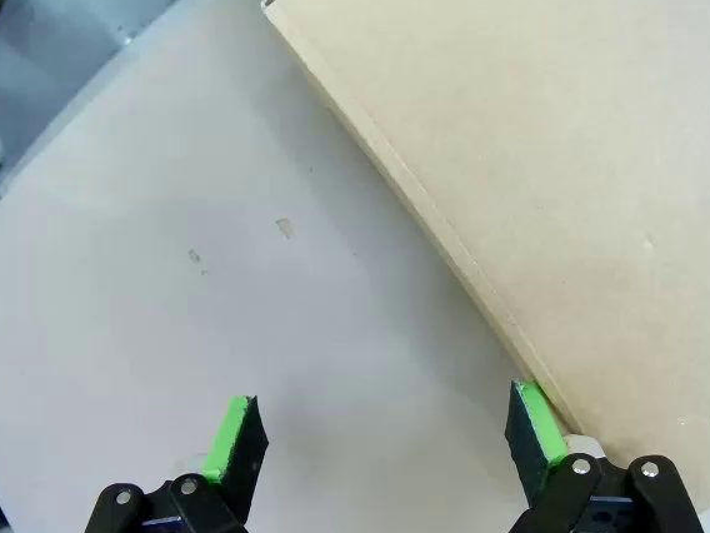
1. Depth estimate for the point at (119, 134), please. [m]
~0.282 m.
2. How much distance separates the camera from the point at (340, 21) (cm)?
~14.2 cm.
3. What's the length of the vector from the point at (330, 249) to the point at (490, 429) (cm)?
~13.0 cm.
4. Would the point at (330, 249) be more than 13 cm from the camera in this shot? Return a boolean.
True
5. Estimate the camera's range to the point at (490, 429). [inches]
~8.7 in.
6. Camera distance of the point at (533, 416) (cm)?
~12.0 cm.
